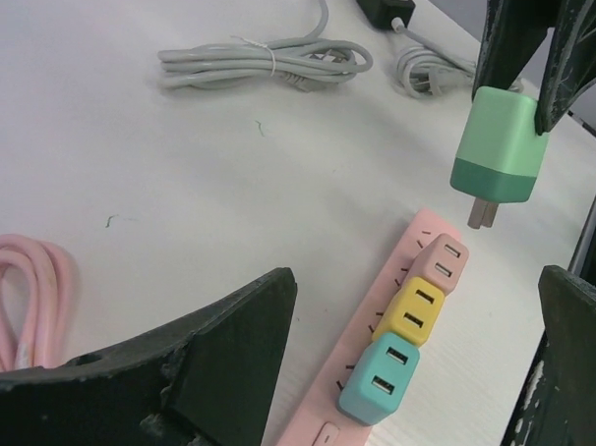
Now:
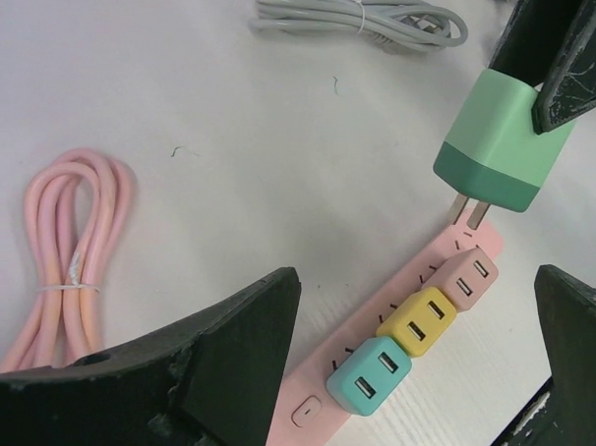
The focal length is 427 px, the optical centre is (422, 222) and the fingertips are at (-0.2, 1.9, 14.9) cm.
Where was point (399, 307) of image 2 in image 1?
[388, 308]
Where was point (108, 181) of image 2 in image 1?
[44, 261]
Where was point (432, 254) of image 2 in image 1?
[400, 258]
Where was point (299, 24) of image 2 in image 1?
[211, 75]
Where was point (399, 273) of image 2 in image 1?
[375, 282]
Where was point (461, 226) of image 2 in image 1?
[417, 227]
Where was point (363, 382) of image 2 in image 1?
[379, 381]
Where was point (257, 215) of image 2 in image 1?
[213, 266]
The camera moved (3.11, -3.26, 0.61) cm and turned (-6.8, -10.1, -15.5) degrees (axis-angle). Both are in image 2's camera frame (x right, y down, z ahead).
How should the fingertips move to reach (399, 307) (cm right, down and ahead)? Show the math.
Match in image 1: (388, 308)
Lens distortion: small
Without the rotation = (388, 308) rotated by (6.8, 10.1, 15.5) degrees = (448, 255)
Parallax in y = 255 − 307 = -52 px
Pixels from centre = 255 − 222 = 33 px
Depth = (focal length × move down − pixels from centre × move ahead) / parallax = (427 × (-3.26) − 33 × 0.61) / (-52) = (-1392.02 − 20.13) / (-52) = -1412.15 / (-52) = 27.2 cm
Right of the camera = (x − centre x) × depth / focal length = (399 − 422) × 27.2 / 427 = -1.5 cm
Down from the camera = (y − centre y) × depth / focal length = (307 − 222) × 27.2 / 427 = 5.4 cm
From the fingertips = (right, down, depth) − fingertips = (-1.5, 5.4, 27.2) − (-0.2, 1.9, 14.9) = (-1.3, 3.5, 12.3) cm
Is that point where the fingertips would close? no
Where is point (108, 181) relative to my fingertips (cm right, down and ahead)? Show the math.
Match in image 1: (44, 261)
Lens distortion: small
Without the rotation = (44, 261) rotated by (6.8, 10.1, 15.5) degrees = (167, 128)
Parallax in x = 167 − 108 = 59 px
Pixels from centre = 167 − 422 = -255 px
Depth = (focal length × move right − pixels from centre × move ahead) / parallax = (427 × 3.11 − (-255) × 0.61) / 59 = (1327.97 − (-155.55)) / 59 = 1483.52 / 59 = 25.1 cm
Right of the camera ≈ -18.8 cm
Down from the camera ≈ -2.5 cm
From the fingertips = (right, down, depth) − fingertips = (-18.8, -2.5, 25.1) − (-0.2, 1.9, 14.9) = (-18.6, -4.4, 10.2) cm
Is that point where the fingertips would close? no
